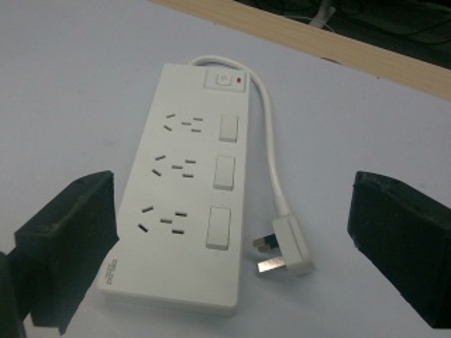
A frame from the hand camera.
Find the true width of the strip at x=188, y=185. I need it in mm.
About 84 mm across.

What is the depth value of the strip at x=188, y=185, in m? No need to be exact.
Somewhere near 0.22 m.

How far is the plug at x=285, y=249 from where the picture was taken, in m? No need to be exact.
About 0.19 m from the camera.

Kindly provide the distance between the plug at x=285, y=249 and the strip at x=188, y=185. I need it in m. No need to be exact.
0.08 m or so.

